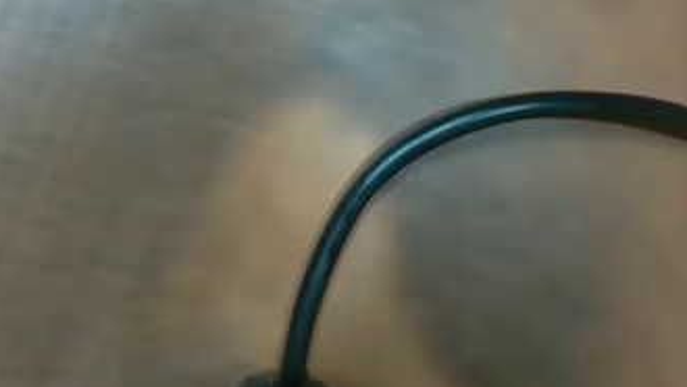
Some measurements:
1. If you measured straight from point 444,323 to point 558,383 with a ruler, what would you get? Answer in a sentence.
Going straight from point 444,323 to point 558,383 covers 22 millimeters.
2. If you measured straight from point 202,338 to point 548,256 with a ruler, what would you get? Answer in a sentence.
Going straight from point 202,338 to point 548,256 covers 53 millimeters.
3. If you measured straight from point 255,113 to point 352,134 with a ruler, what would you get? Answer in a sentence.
Going straight from point 255,113 to point 352,134 covers 14 millimeters.
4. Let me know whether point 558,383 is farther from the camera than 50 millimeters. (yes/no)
yes
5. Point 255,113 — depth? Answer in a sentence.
Point 255,113 sits 94 millimeters from the camera.
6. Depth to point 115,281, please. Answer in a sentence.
Measured from the camera, point 115,281 is 94 millimeters away.
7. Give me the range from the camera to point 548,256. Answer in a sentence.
The camera sees point 548,256 at a depth of 106 millimeters.
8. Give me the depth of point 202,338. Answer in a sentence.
In this image, the depth of point 202,338 is roughly 97 millimeters.
